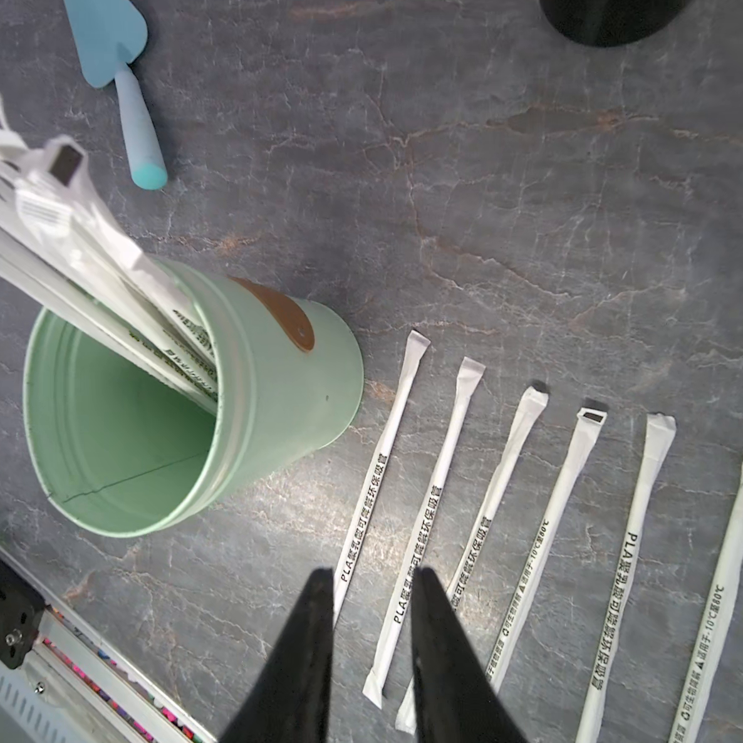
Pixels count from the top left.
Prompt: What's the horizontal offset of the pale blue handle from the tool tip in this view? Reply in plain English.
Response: To line the gripper up with the pale blue handle, it needs to move 172 mm left.

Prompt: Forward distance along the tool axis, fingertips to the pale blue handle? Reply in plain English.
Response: The along-axis distance from the fingertips to the pale blue handle works out to 287 mm.

